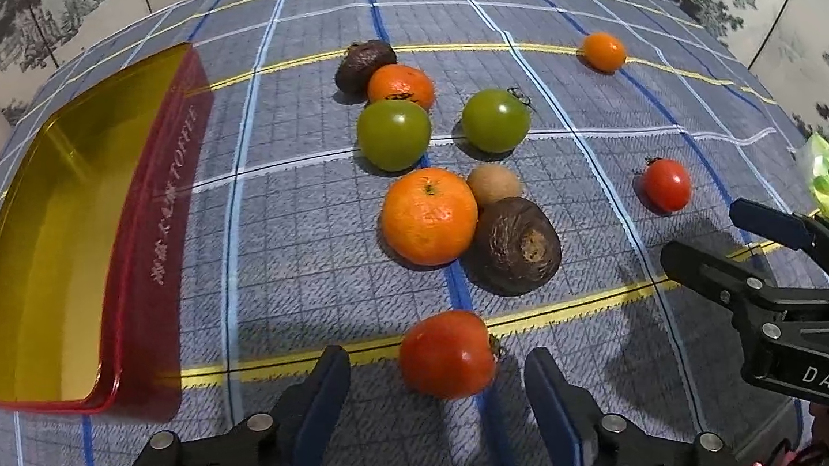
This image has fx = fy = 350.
[request] Would the red tomato at column 445, row 354 go between two walls 5 centimetres apart? Return a boolean.
[reply] True
